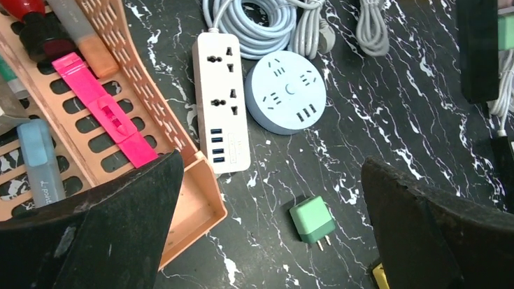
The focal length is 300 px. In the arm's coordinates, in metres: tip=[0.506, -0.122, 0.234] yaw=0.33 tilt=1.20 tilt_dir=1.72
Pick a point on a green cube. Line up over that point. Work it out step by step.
Green cube: pixel (311, 215)
Spot straight below the gripper: (190, 189)
Error right in the image: about 0.140 m
Error up in the image: about -0.029 m
Image right, in the arm's axes = (cos(yaw), sin(yaw)) = (cos(0.33), sin(0.33)) = (0.946, 0.324)
Image up, in the arm's axes = (-sin(yaw), cos(yaw)) = (-0.324, 0.946)
Move = error right * image right + error up * image up = 0.140 * (0.946, 0.324) + (-0.029) * (-0.324, 0.946) = (0.142, 0.018) m
Target = tip + move = (0.506, -0.122) + (0.142, 0.018) = (0.648, -0.104) m
Distance to move = sqrt(0.142^2 + 0.018^2) = 0.143 m
Lined up before the move (within 0.02 m)? 0.143 >= 0.02, so no
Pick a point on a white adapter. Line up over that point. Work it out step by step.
White adapter: pixel (217, 52)
Spot straight below the gripper: (190, 189)
Error right in the image: about 0.010 m
Error up in the image: about 0.148 m
Image right, in the arm's axes = (cos(yaw), sin(yaw)) = (cos(0.33), sin(0.33)) = (0.946, 0.324)
Image up, in the arm's axes = (-sin(yaw), cos(yaw)) = (-0.324, 0.946)
Move = error right * image right + error up * image up = 0.010 * (0.946, 0.324) + 0.148 * (-0.324, 0.946) = (-0.038, 0.143) m
Target = tip + move = (0.506, -0.122) + (-0.038, 0.143) = (0.468, 0.021) m
Distance to move = sqrt((-0.038)^2 + 0.143^2) = 0.148 m
Lined up before the move (within 0.02 m)? 0.148 >= 0.02, so no
